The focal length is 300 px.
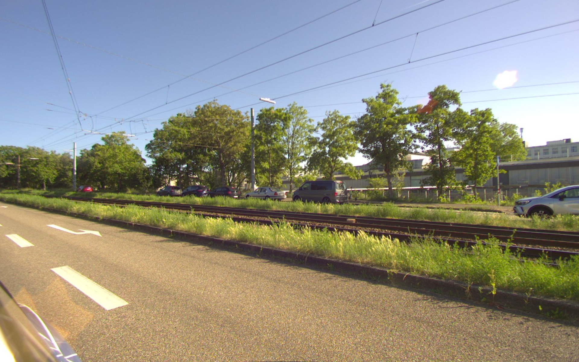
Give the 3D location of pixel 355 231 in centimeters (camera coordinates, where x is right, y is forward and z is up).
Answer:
(213, 912, -152)

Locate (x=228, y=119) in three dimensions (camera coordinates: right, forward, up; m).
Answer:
(-7.84, 41.56, 8.19)

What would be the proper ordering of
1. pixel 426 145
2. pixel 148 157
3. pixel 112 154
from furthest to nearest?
pixel 112 154, pixel 148 157, pixel 426 145

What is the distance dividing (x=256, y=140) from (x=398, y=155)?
20.9 metres

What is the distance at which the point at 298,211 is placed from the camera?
15.8m

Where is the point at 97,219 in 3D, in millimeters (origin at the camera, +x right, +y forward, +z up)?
(-7915, 12694, -1614)

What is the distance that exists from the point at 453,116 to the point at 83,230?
29.0m

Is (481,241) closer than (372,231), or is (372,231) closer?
(481,241)

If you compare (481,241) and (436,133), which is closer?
(481,241)

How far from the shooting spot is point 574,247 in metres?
7.04

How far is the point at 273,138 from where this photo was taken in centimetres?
3574

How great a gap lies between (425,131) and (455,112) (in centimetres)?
354

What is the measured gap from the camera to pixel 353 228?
9824mm

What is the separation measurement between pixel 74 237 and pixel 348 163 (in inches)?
1160

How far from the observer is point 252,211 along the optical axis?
1765cm

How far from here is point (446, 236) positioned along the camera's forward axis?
8.24 m

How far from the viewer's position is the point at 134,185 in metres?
62.9

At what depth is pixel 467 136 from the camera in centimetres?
2424

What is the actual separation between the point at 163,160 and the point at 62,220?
41838 mm

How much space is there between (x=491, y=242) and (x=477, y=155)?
20274 mm

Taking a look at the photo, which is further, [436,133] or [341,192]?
[436,133]

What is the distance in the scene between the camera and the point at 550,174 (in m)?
36.2

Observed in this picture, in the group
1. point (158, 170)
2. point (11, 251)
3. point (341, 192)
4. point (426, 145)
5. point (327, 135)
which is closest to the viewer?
point (11, 251)
